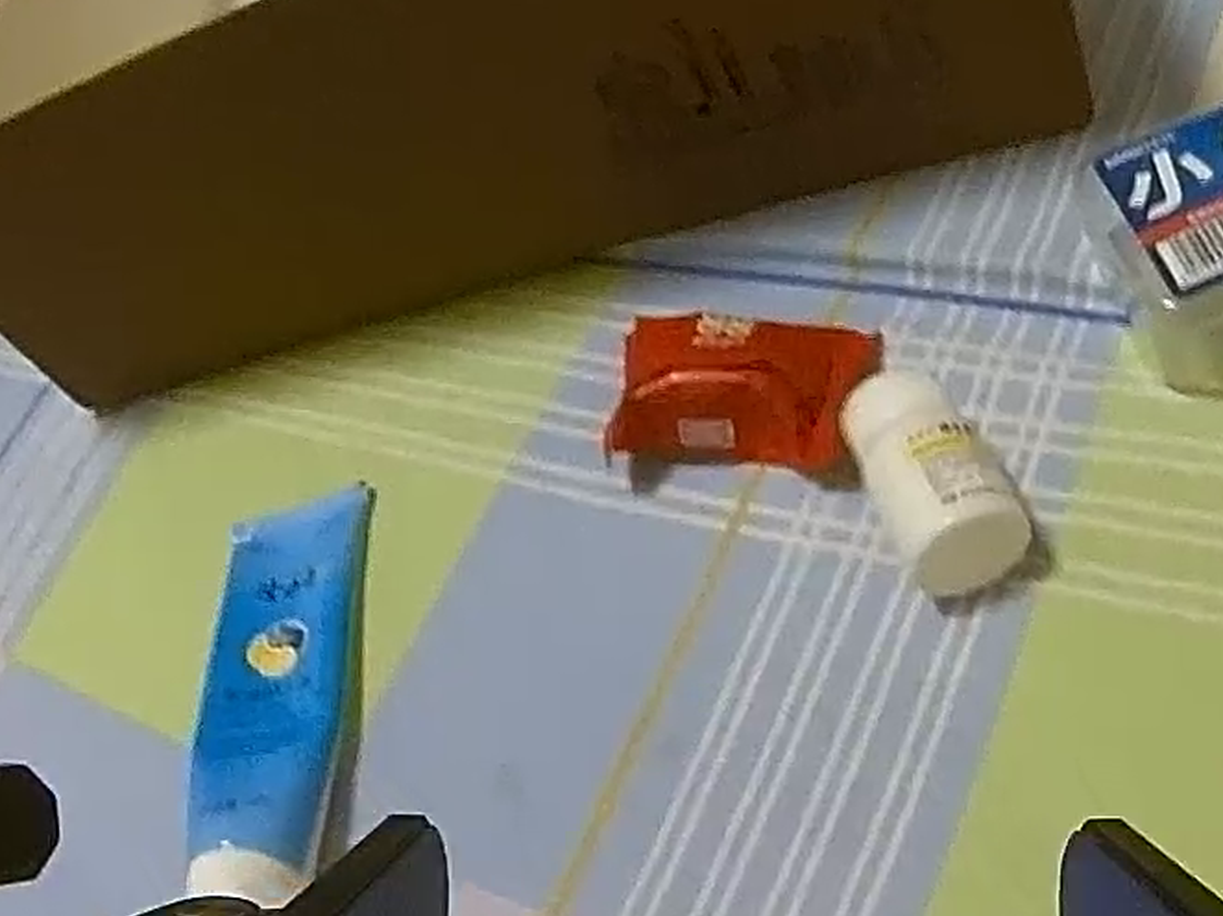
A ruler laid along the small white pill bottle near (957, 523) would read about 0.053 metres.
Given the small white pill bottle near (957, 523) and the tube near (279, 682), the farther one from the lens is the tube.
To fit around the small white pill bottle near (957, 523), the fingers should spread 0.027 metres.
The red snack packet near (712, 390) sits 0.329 metres from the camera.
